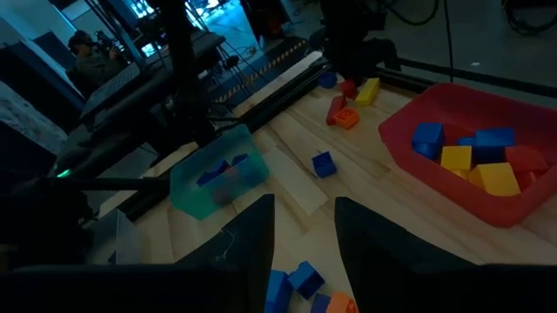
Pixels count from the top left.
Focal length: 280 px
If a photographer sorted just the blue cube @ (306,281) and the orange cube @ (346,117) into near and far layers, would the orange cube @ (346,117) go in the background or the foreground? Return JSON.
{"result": "the background"}
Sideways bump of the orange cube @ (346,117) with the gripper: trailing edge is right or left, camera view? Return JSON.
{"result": "left"}
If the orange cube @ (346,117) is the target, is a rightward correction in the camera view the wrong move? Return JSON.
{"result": "no"}
